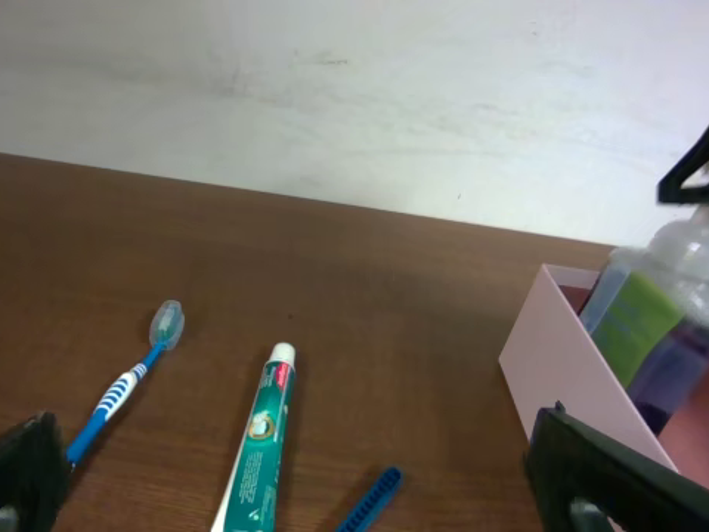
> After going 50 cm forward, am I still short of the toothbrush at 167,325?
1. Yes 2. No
2
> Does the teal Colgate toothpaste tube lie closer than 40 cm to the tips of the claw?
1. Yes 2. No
1
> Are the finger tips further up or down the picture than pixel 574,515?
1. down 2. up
2
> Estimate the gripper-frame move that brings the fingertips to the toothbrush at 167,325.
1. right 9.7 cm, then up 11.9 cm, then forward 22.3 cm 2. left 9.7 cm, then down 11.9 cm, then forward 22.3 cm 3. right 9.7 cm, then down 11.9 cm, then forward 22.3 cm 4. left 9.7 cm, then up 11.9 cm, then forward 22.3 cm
2
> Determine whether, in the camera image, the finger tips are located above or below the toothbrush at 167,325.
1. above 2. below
2
